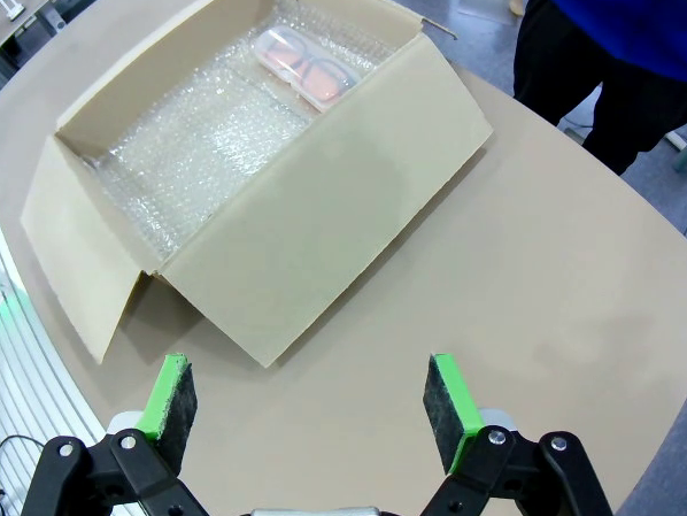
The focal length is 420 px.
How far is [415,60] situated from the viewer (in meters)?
0.367

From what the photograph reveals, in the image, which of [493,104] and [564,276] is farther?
[493,104]

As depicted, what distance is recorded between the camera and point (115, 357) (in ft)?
1.304

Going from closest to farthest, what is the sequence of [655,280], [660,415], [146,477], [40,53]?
[146,477] < [660,415] < [655,280] < [40,53]

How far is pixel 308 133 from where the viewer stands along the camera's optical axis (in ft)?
1.116

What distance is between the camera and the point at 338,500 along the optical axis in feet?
1.086

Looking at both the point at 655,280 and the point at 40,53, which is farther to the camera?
the point at 40,53

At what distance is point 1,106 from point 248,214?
0.715m

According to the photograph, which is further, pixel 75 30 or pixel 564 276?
pixel 75 30

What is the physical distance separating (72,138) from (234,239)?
0.278m

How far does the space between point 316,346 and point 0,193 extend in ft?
1.911

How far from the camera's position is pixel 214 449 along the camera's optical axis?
1.171 feet

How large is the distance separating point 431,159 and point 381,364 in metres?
0.198

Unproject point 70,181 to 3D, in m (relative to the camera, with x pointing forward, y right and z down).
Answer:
(0.355, -0.277, -0.079)

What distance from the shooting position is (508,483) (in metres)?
0.087

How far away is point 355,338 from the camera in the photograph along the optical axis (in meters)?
0.379

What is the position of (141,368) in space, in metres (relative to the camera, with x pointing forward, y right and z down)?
(0.391, -0.211, 0.116)

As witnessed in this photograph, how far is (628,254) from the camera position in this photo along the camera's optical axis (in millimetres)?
373

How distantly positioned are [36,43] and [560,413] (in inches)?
118.16

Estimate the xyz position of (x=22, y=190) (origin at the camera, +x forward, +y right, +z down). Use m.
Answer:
(0.502, -0.497, -0.106)

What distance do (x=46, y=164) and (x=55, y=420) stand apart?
41.7cm

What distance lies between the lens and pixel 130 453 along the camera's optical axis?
0.078 metres

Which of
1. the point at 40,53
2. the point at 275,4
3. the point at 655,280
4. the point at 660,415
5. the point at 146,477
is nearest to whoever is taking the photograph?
the point at 146,477
